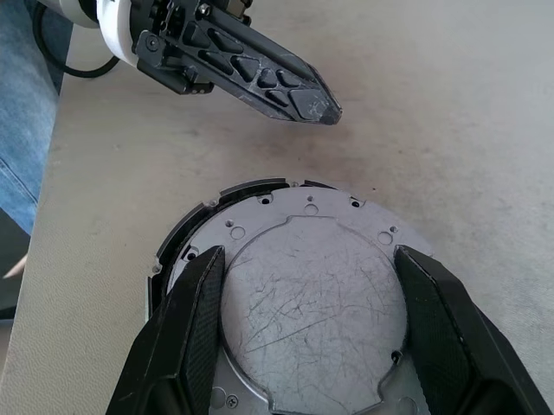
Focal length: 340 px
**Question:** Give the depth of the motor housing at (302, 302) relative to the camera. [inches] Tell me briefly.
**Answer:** 3.8 inches or so.

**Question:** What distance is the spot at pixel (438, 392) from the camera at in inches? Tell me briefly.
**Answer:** 2.9 inches, roughly.

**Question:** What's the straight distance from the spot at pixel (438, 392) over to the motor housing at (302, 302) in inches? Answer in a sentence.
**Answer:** That's roughly 1.5 inches.

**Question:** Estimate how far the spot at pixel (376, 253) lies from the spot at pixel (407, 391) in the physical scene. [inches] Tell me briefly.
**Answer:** About 1.5 inches.

